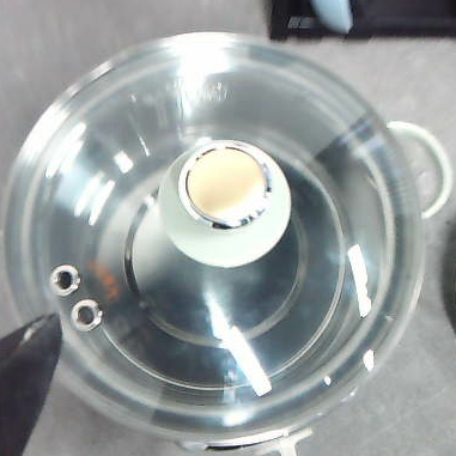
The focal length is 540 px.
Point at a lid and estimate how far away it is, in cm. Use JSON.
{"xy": [226, 340], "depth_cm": 40.0}
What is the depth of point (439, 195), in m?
0.357
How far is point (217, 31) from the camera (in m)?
0.522
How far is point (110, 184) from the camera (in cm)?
36.6
